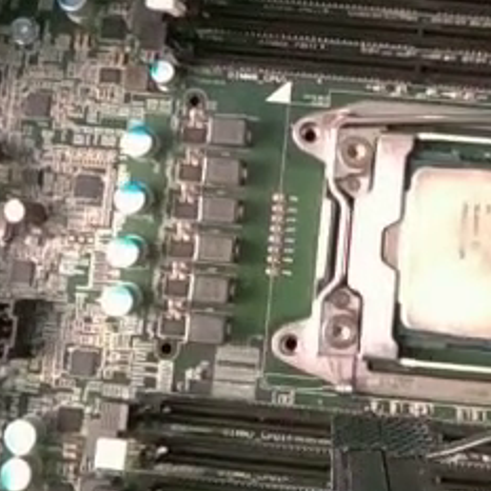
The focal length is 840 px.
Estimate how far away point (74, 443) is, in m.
0.21
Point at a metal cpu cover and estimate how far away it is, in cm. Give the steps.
Pixel: (487, 256)
Opposite edges: (468, 403), (484, 110)
Span in the image = √((484 - 468)² + (403 - 110)²) = 293 px
Physical span ≈ 7.7 cm
Distance = focal length × physical span / span in the image = 840 × 7.7 / 293 = 22.1 cm
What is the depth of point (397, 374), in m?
0.22
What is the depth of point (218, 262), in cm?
21.6
